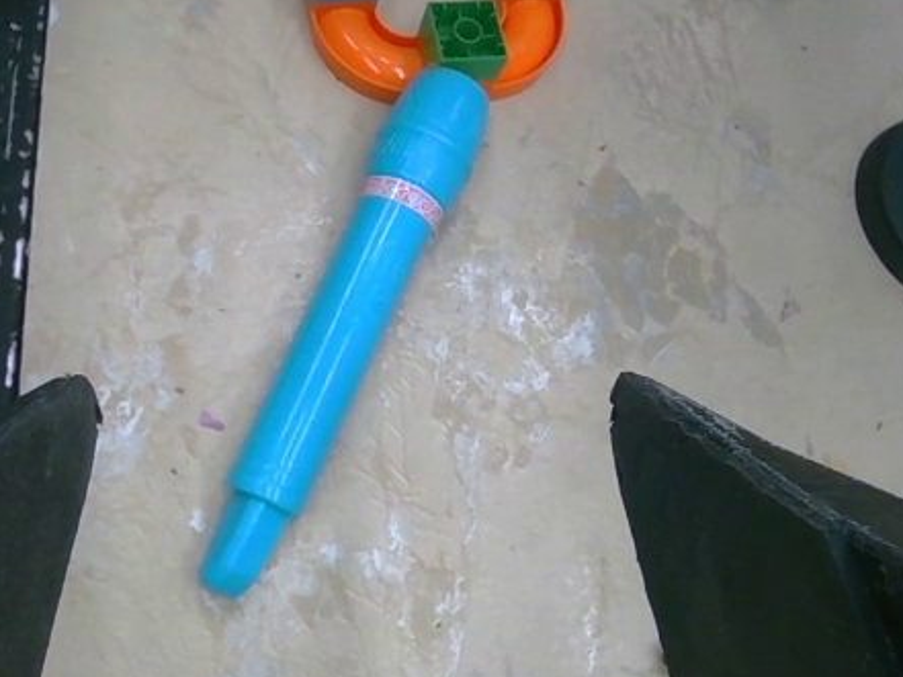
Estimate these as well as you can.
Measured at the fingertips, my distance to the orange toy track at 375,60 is 11.9 inches.
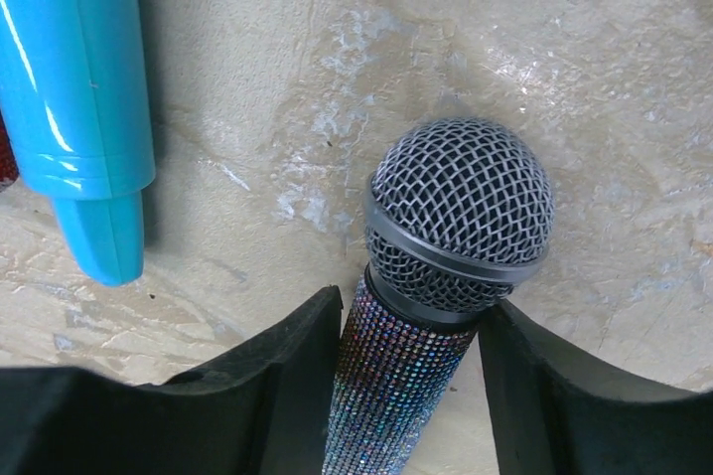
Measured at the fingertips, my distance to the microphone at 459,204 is 2.4 inches.
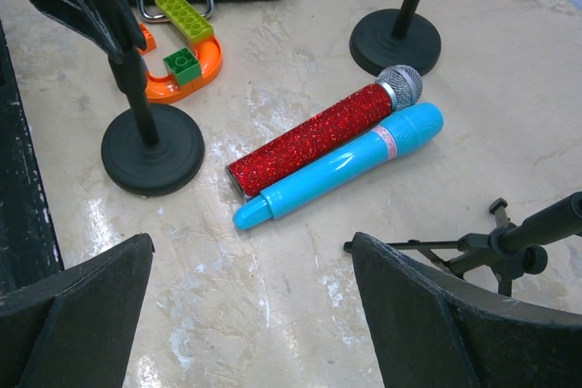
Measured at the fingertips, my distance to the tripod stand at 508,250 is 7.7 inches.
